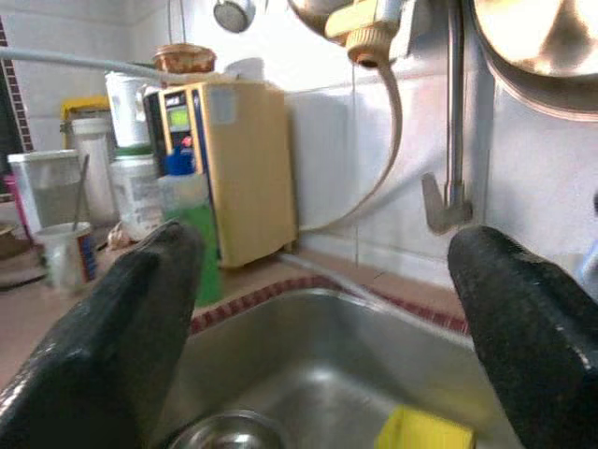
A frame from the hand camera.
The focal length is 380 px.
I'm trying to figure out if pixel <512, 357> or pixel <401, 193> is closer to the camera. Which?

pixel <512, 357>

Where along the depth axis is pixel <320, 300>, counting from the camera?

~53.7 centimeters

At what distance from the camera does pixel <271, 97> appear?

~57.7 centimeters

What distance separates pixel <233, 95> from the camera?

~52.6 centimeters

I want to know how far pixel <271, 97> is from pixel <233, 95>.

~7.3 centimeters

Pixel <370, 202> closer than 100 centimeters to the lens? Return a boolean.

true

